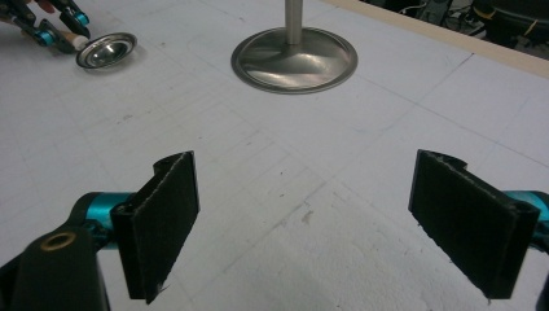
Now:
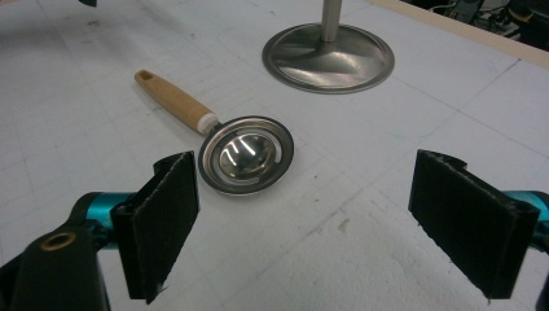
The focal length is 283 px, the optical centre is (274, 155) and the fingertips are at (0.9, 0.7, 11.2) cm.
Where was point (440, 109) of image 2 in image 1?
[400, 103]
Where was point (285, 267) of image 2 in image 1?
[251, 260]
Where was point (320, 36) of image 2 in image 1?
[285, 40]
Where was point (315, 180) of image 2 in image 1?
[281, 176]
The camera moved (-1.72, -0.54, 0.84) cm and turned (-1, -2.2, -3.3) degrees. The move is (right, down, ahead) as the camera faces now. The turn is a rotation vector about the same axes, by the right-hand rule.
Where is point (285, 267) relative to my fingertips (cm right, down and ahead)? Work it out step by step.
Same point in image 1: (251, 260)
Lens distortion: small
Without the rotation = (251, 260) rotated by (1, 2.2, 3.3) degrees = (256, 253)
Parallax in x = 256 − 285 = -29 px
Pixels from centre = 256 − 274 = -18 px
Depth = (focal length × move right − pixels from centre × move ahead) ÷ parallax = (283 × (-1.72) − (-18) × 0.84) ÷ (-29) = (-486.76 − (-15.12)) ÷ (-29) = -471.64 ÷ (-29) = 16.3 cm
Right of the camera = (x − centre x) × depth ÷ focal length = (285 − 274) × 16.3 ÷ 283 = 0.6 cm
Down from the camera = (y − centre y) × depth ÷ focal length = (267 − 155) × 16.3 ÷ 283 = 6.5 cm
Offset = (right, down, depth) − fingertips = (0.6, 6.5, 16.3) − (0.9, 0.7, 11.2) = (-0.3, 5.8, 5.1) cm
Would the fingertips close on that exact spot? no
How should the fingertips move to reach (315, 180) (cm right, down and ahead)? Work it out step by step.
Same point in image 1: (281, 176)
Lens distortion: small
Without the rotation = (281, 176) rotated by (1, 2.2, 3.3) degrees = (291, 172)
Parallax in x = 291 − 315 = -24 px
Pixels from centre = 291 − 274 = 17 px
Depth = (focal length × move right − pixels from centre × move ahead) ÷ parallax = (283 × (-1.72) − 17 × 0.84) ÷ (-24) = (-486.76 − 14.28) ÷ (-24) = -501.04 ÷ (-24) = 20.9 cm
Right of the camera = (x − centre x) × depth ÷ focal length = (315 − 274) × 20.9 ÷ 283 = 3.0 cm
Down from the camera = (y − centre y) × depth ÷ focal length = (180 − 155) × 20.9 ÷ 283 = 1.8 cm
Offset = (right, down, depth) − fingertips = (3.0, 1.8, 20.9) − (0.9, 0.7, 11.2) = (2.1, 1.1, 9.7) cm
Would the fingertips close on that exact spot? no
